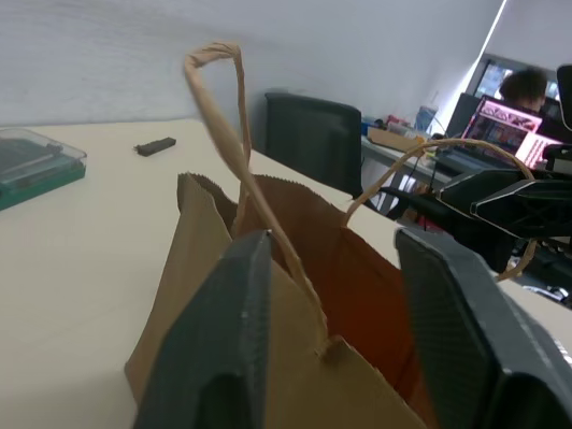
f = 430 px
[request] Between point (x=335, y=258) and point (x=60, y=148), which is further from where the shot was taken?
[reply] Point (x=60, y=148)
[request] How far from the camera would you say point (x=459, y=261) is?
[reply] 7.7 centimeters
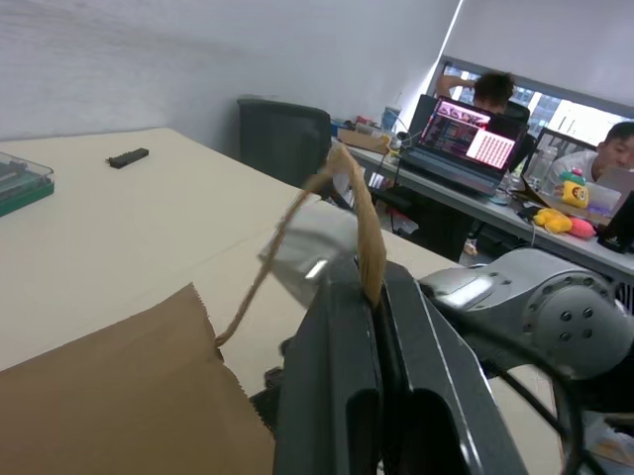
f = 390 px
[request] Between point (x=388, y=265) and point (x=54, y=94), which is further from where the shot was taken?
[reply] Point (x=54, y=94)
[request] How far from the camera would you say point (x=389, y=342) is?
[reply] 6.5 centimeters
